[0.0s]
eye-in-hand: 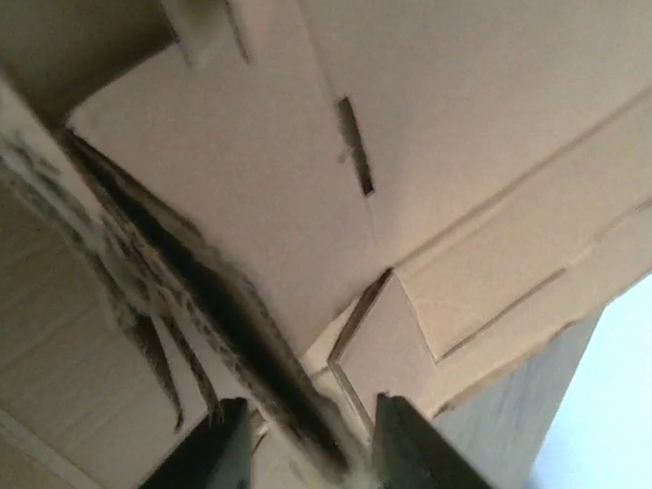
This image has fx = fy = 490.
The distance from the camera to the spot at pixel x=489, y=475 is 47.0 cm.
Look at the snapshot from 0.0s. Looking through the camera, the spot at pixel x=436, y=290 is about 16.5 cm away.
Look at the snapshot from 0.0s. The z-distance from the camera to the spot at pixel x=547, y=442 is 55.8 cm.
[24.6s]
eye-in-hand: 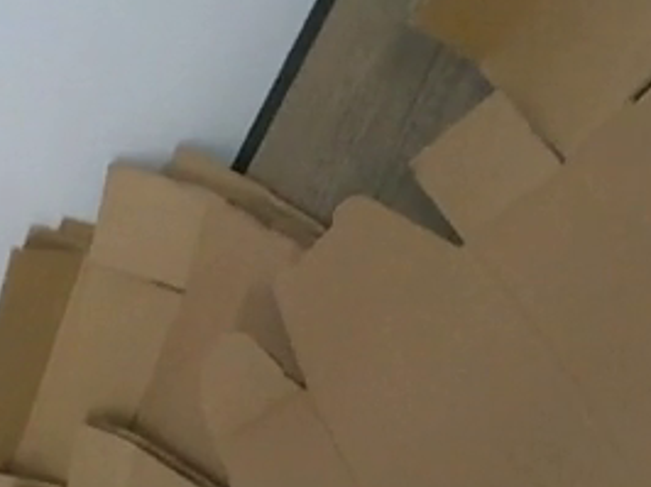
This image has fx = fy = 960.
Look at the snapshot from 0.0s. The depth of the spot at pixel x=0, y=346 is 10.5 cm.
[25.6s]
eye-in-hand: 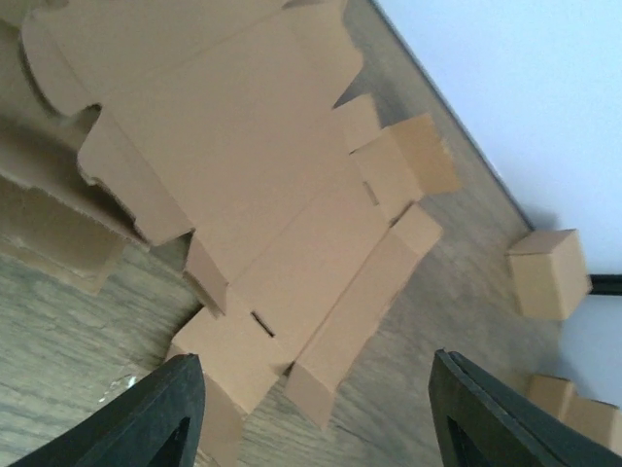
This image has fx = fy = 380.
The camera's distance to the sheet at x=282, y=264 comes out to 31.3 cm.
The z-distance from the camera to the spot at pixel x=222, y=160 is 26.9 cm.
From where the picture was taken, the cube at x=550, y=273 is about 52.4 cm away.
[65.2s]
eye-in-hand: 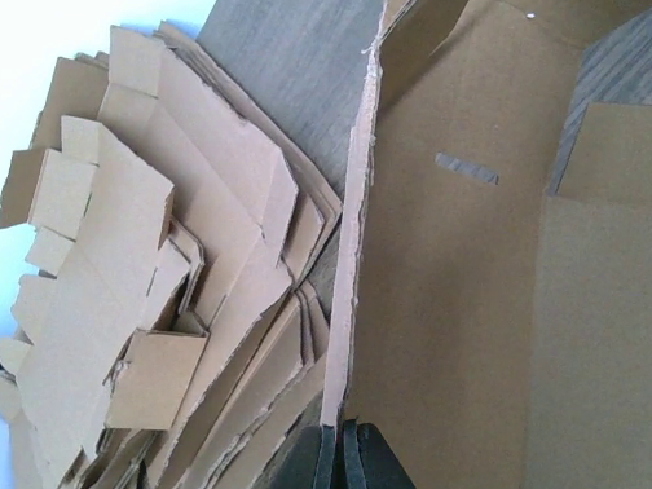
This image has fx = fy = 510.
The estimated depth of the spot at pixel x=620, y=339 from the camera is 15.3 cm.
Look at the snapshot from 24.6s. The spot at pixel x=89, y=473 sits 51.0 cm from the camera.
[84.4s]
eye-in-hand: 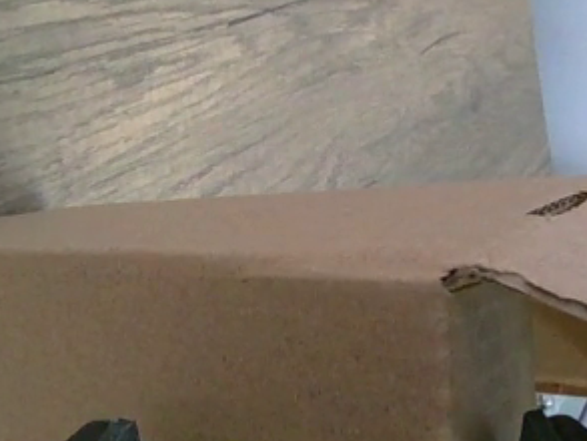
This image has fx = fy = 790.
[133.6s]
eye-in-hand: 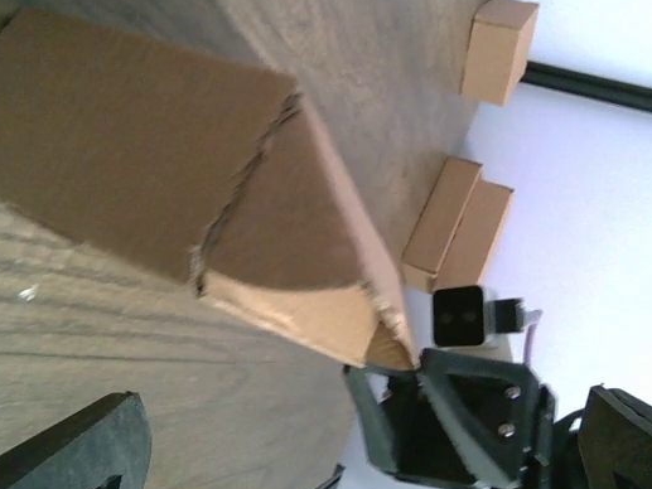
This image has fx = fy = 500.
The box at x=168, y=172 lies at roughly 11.2 cm from the camera.
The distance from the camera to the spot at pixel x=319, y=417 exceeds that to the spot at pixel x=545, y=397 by 29.0 cm.
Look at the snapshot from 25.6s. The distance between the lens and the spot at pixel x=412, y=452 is 40.9 cm.
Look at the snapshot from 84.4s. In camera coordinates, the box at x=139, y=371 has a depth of 10.6 cm.
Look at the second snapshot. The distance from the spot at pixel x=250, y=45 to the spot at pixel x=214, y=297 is 13.8 cm.
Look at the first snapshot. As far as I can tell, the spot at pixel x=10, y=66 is 7.8 cm from the camera.
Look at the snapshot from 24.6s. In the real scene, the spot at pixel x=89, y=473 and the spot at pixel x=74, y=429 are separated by 3.4 cm, point to point.
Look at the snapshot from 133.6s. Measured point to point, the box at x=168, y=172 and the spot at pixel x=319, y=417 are 50.6 cm apart.
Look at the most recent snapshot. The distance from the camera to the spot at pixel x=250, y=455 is 41.2 cm.
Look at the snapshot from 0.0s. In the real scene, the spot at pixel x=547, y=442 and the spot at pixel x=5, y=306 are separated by 59.5 cm, point to point.
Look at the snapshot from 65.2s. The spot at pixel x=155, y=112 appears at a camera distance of 53.3 cm.
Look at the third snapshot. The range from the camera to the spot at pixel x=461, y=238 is 49.7 cm.
